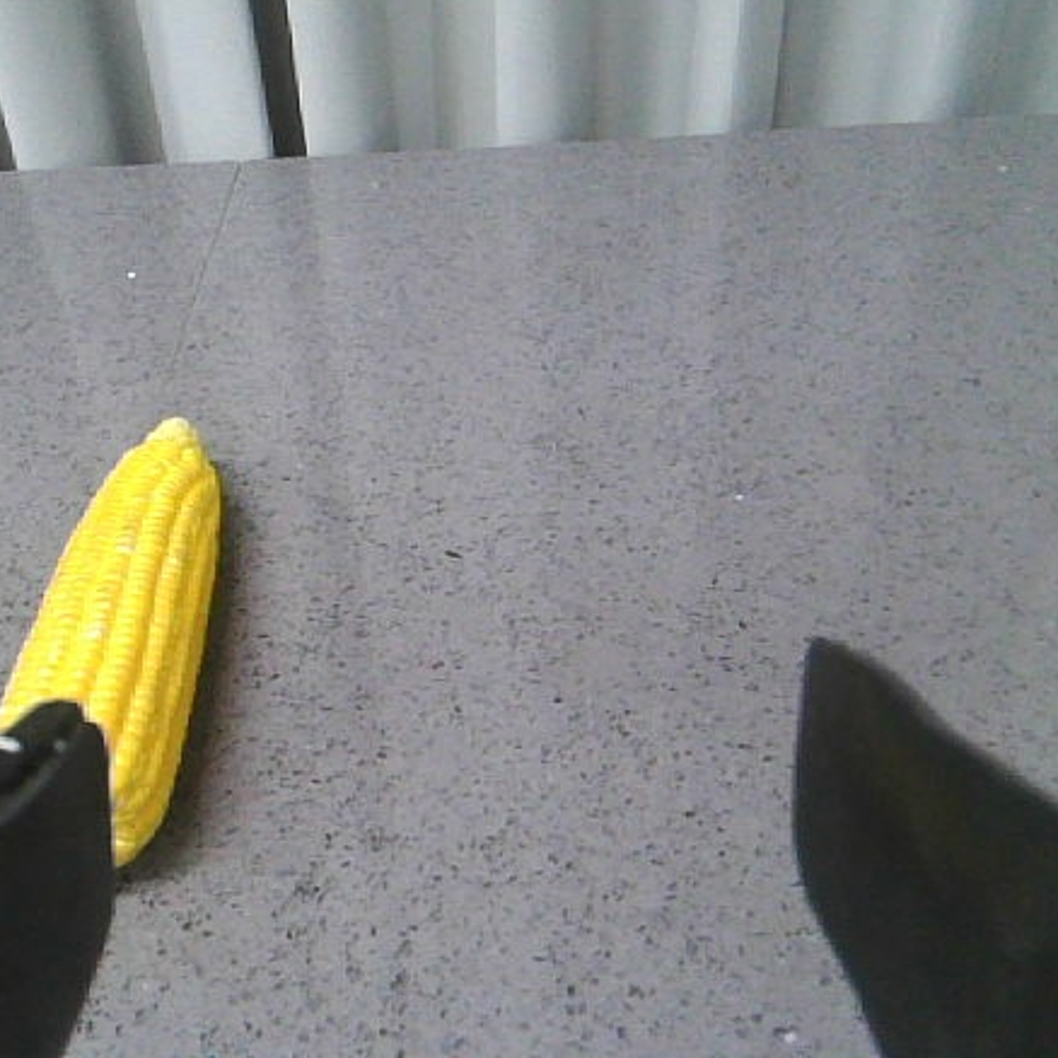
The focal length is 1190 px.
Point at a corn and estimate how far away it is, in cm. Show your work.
Position in the image: (114, 646)
Edges: (40, 611), (201, 655)
Size in the image = sqrt((201 - 40)^2 + (655 - 611)^2) = 167 px
Physical size: about 4.7 cm
Distance from the camera = focal length * physical size / size in the image = 1190 * 4.7 / 167 = 33.5 cm
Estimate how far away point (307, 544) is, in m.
0.423
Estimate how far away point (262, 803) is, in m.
0.335
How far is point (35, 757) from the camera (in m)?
0.099
